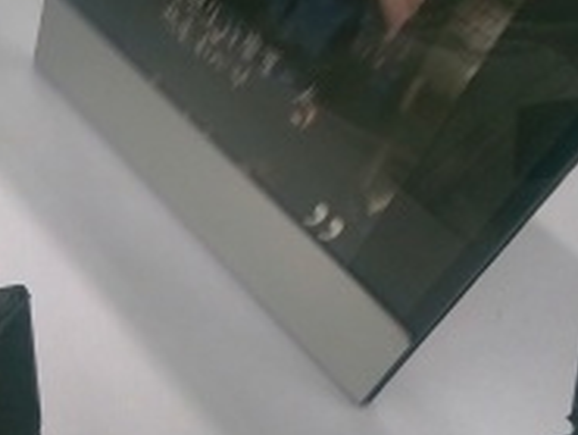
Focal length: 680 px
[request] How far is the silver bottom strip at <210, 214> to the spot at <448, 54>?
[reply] 8.5 centimetres
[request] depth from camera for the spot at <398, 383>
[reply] 19.0 centimetres
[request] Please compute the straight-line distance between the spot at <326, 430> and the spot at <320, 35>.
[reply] 9.8 centimetres
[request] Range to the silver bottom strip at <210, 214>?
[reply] 19.7 centimetres
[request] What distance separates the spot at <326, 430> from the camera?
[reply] 17.5 centimetres
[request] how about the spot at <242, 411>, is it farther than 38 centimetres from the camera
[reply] No
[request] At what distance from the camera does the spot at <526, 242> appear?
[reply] 23.9 centimetres
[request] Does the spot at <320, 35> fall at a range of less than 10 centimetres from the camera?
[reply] No
